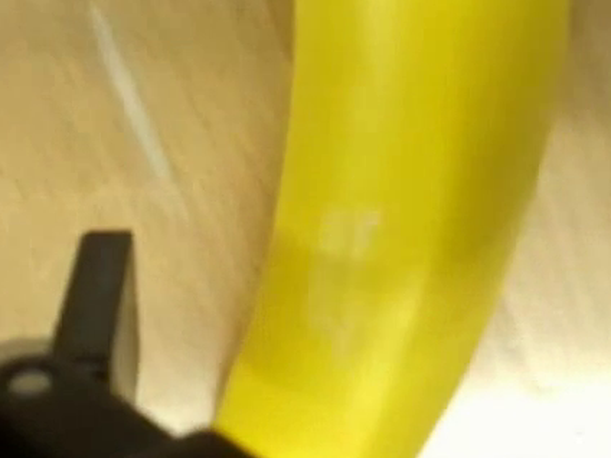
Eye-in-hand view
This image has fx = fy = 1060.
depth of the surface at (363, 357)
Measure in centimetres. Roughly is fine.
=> 17
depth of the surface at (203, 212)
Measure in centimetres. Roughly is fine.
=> 20
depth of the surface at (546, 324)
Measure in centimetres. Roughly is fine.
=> 21
